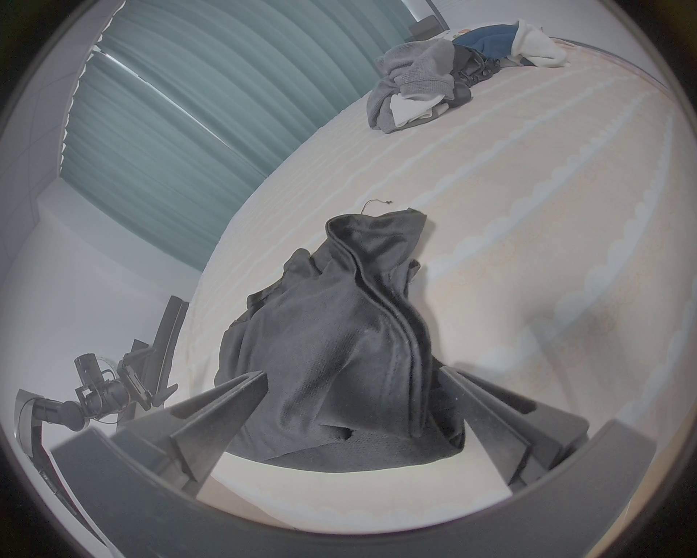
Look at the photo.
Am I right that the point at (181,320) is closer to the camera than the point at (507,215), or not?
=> Nope.
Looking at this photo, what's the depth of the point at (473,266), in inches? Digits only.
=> 4.6
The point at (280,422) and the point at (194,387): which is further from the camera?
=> point at (194,387)
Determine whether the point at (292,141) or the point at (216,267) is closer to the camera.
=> point at (216,267)
